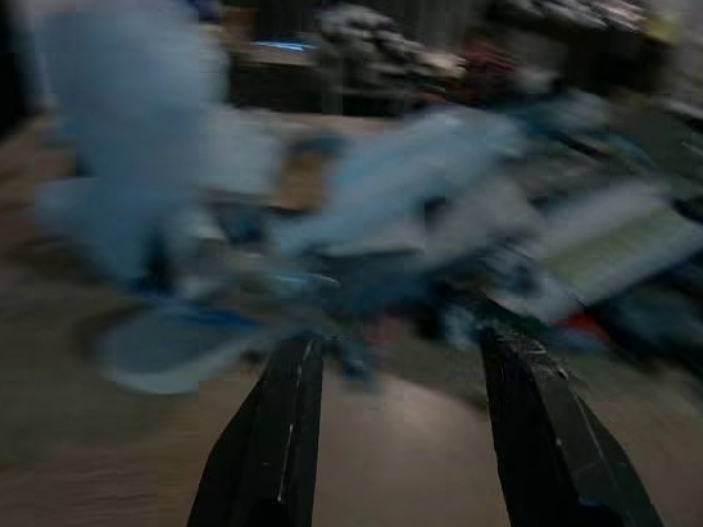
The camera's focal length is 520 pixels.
> what is distance of pixel [618, 177] to the camera
Answer in inches.
Approximately 16.4 inches.
> How far does the camera sit from pixel [589, 207], in inches?
Looks like 15.2 inches.
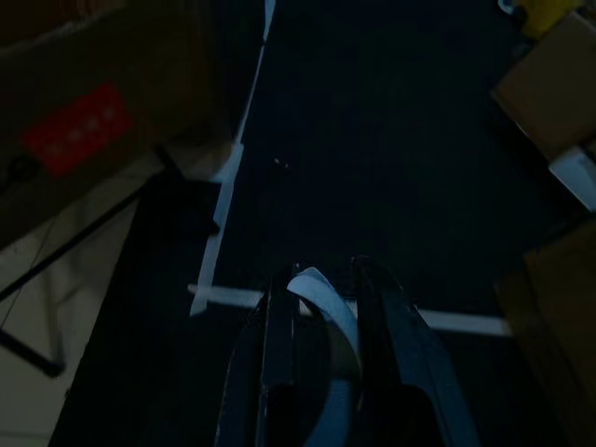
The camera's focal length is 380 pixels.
> what is distance of the white scrap at [327, 307] to the camera
Answer in inches.
Approximately 3.1 inches.
> How far does the camera sit from pixel [356, 367], in inches?
Looks like 2.9 inches.
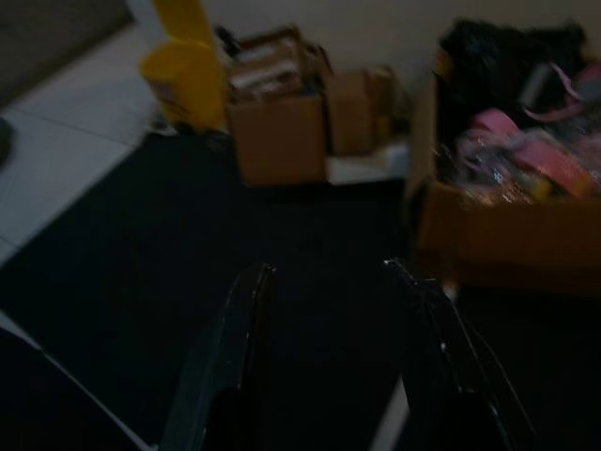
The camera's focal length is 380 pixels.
> what is distance of pixel [239, 46] to the camera
Answer in inches.
Approximately 40.6 inches.
> How far does the camera sit from pixel [269, 58], in inches?
Looks like 37.8 inches.
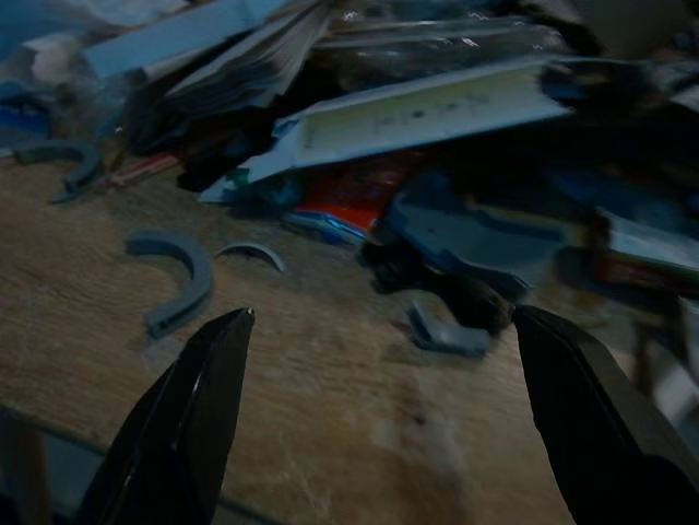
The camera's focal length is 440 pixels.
> what is distance of pixel [382, 220] to the camera
Answer in inches.
Approximately 8.8 inches.
> How far does the camera sit from the red packet at [366, 208], in inches?
Looks like 8.8 inches.
